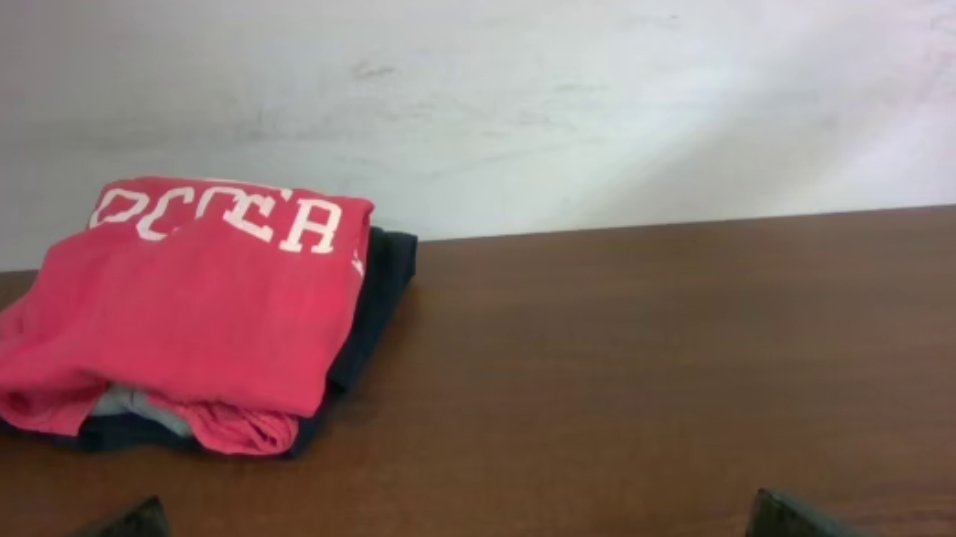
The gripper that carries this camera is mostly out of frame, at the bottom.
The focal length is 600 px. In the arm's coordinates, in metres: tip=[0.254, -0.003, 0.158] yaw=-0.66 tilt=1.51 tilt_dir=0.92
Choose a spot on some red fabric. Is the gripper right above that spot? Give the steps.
Red fabric: pixel (187, 303)
Going straight down, the gripper lands: below the image
Error right in the image ≈ -0.164 m
Error up in the image ≈ 0.236 m
Image right, in the arm's axes = (cos(yaw), sin(yaw)) = (cos(-0.66), sin(-0.66)) = (0.790, -0.613)
Image up, in the arm's axes = (-sin(yaw), cos(yaw)) = (0.613, 0.790)
Move = error right × image right + error up × image up = -0.164 × (0.790, -0.613) + 0.236 × (0.613, 0.790) = (0.015, 0.287) m
Target = tip + move = (0.254, -0.003) + (0.015, 0.287) = (0.269, 0.284) m
Distance to move = √(0.015² + 0.287²) = 0.287 m
Lined up (within 0.02 m)? 0.287 ≥ 0.02, so no
